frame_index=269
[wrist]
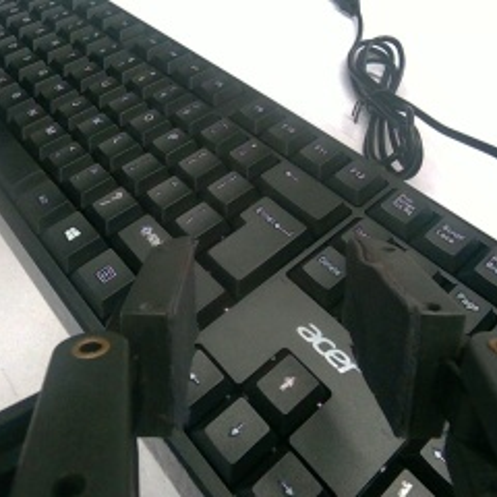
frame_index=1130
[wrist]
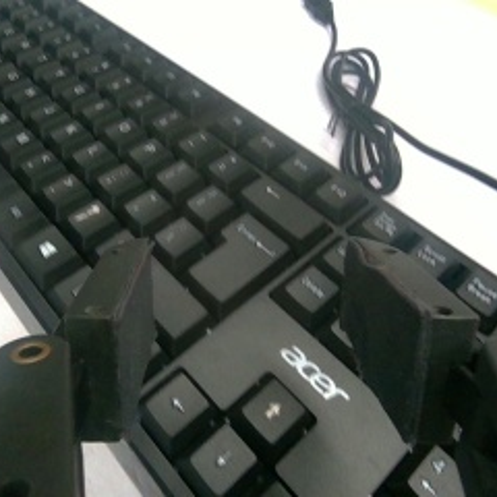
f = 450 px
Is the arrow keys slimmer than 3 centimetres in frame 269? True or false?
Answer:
true
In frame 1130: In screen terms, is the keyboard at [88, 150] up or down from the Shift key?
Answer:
up
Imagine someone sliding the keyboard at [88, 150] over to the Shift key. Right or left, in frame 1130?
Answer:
right
